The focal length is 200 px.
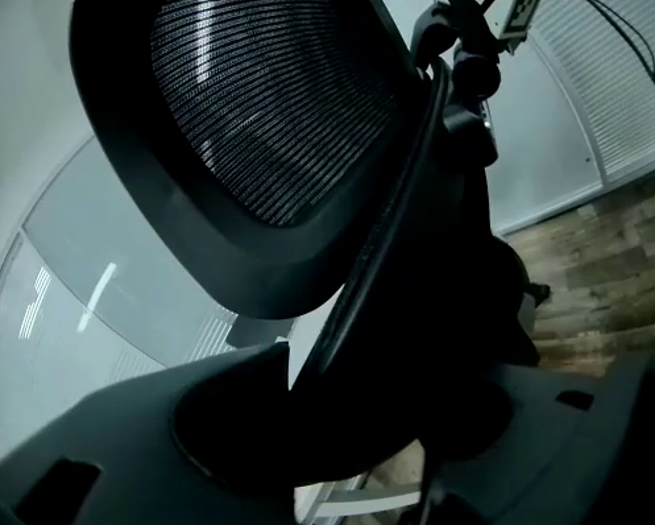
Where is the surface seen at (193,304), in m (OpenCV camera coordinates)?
(-0.587, 0.188, 0.788)

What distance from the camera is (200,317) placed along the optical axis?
31.14 inches

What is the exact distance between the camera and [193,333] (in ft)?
2.508

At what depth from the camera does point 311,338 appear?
0.734 m

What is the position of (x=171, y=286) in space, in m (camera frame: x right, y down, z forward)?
(-0.682, 0.116, 0.763)

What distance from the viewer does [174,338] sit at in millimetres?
729

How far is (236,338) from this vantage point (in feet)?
2.710

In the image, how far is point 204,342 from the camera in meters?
0.777

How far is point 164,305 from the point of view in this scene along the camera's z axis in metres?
0.736

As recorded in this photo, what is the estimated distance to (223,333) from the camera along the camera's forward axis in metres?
0.815

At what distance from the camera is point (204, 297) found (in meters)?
0.812

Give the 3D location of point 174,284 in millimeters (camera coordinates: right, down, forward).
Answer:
(-673, 105, 769)
